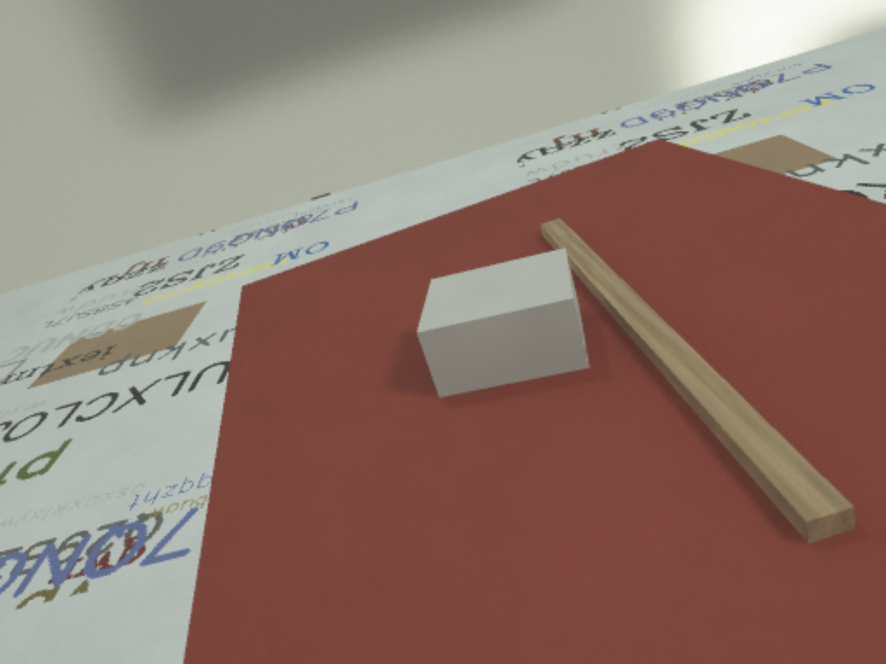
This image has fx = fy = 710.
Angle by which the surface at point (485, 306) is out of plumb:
90 deg
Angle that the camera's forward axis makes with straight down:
65 deg
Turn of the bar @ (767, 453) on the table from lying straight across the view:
83 deg
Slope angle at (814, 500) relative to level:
0 deg
